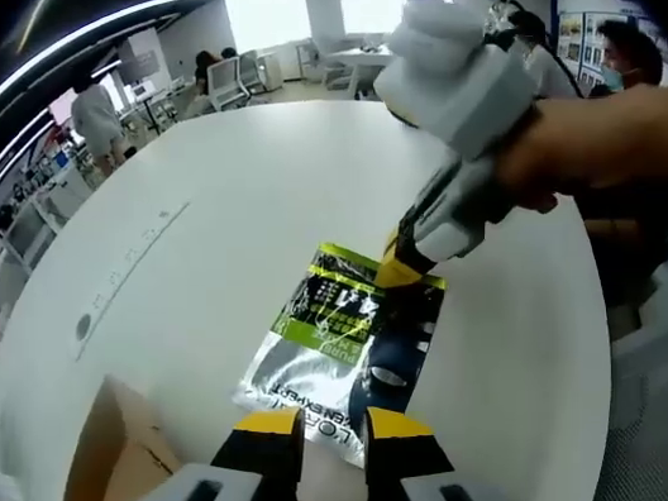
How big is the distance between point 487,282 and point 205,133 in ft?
2.314

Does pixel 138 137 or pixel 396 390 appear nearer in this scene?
pixel 396 390

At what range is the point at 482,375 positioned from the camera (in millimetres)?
158

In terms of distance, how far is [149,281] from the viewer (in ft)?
0.873

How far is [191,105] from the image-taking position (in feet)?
8.878

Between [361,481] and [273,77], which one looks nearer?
[361,481]

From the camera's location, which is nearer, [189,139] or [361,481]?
[361,481]

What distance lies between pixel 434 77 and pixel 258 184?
0.303 m

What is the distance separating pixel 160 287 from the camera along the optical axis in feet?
0.843

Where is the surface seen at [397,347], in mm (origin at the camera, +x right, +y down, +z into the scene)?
(47, 70, 182)

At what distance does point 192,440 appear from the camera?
0.146 m

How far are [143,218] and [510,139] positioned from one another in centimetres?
48.7

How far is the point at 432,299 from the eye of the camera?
206 mm

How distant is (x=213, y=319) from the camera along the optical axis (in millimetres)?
220

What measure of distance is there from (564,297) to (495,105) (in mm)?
211

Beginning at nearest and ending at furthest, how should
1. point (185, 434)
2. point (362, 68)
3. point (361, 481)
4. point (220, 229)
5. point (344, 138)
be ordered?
point (361, 481)
point (185, 434)
point (220, 229)
point (344, 138)
point (362, 68)

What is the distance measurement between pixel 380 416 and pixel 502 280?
7.36 inches

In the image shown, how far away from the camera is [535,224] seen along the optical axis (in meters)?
0.254

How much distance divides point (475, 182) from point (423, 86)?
0.054 metres

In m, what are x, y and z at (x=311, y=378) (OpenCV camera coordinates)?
(-0.016, 0.091, 0.173)

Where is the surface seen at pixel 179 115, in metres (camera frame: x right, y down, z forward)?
(-2.104, -1.941, 2.893)

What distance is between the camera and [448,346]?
0.179 m

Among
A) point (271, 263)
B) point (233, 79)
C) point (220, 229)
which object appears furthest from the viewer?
point (233, 79)
